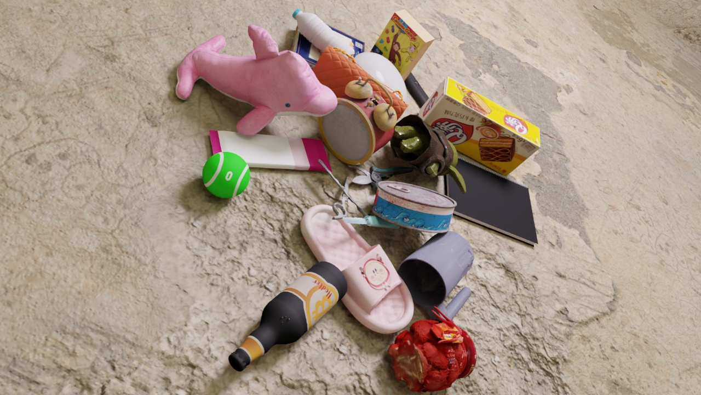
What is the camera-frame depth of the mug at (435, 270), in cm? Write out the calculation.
Edge pixels: (435, 234), (435, 318)
Real size parallel to the image plane ≈ 13.1 cm
Size in pixels = 318 - 234 = 84 px
Focal length ≈ 500 px
Depth = focal length × real size / size in pixels = 500 × 13.1 / 84 = 78.0 cm
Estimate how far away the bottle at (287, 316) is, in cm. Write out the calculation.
Edge pixels: (233, 368), (338, 269)
Real size parallel to the image plane ≈ 18.1 cm
Size in pixels = √((338 - 233)² + (368 - 269)²) = 144 px
Depth = focal length × real size / size in pixels = 500 × 18.1 / 144 = 62.8 cm
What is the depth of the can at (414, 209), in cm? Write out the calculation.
Edge pixels: (374, 197), (451, 216)
Real size parallel to the image plane ≈ 12.7 cm
Size in pixels = √((451 - 374)² + (216 - 197)²) = 79 px
Depth = focal length × real size / size in pixels = 500 × 12.7 / 79 = 80.4 cm
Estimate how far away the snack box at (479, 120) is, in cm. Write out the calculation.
Edge pixels: (428, 99), (529, 157)
Real size parallel to the image plane ≈ 23.9 cm
Size in pixels = √((529 - 428)² + (157 - 99)²) = 116 px
Depth = focal length × real size / size in pixels = 500 × 23.9 / 116 = 103.0 cm
